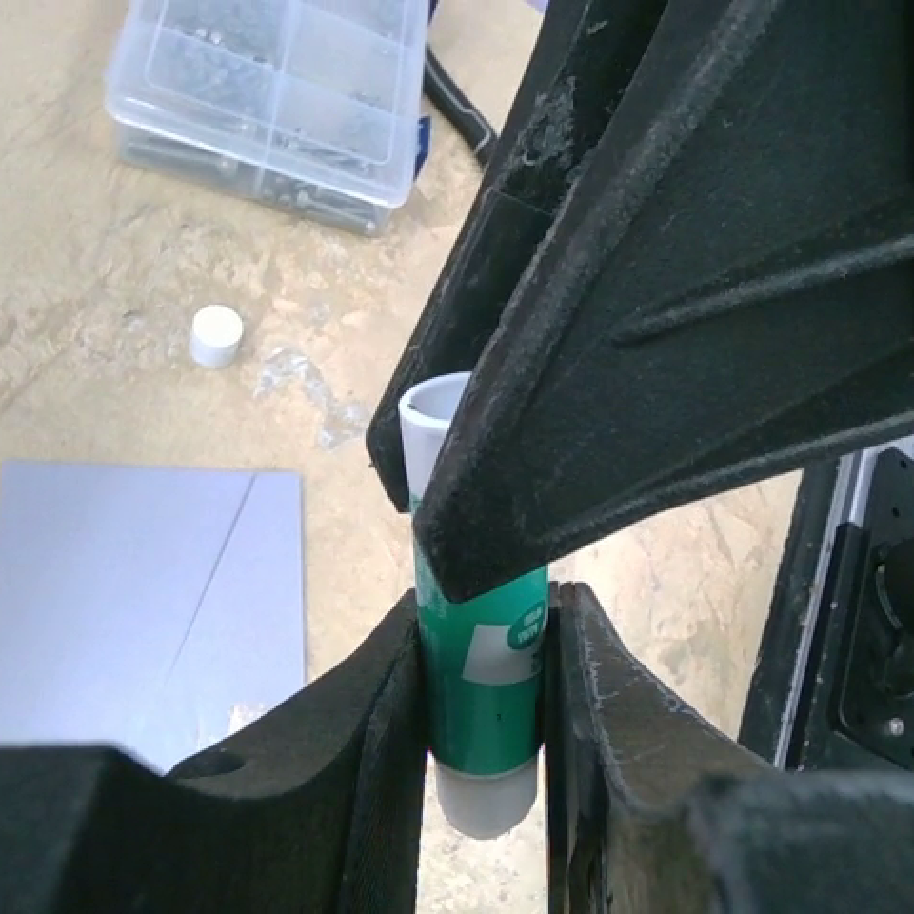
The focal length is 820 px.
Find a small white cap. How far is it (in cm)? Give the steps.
Location: (218, 324)
Endpoints: (217, 305), (217, 366)
Apparent size = 366 - 305 = 61 px
Actual size ≈ 2.6 cm
Distance = focal length * actual size / apparent size = 820 * 2.6 / 61 = 35.0 cm
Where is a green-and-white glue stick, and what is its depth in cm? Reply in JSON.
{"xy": [482, 633], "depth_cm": 11.2}
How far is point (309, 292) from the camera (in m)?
0.396
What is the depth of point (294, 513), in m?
0.349
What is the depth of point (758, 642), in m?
0.444
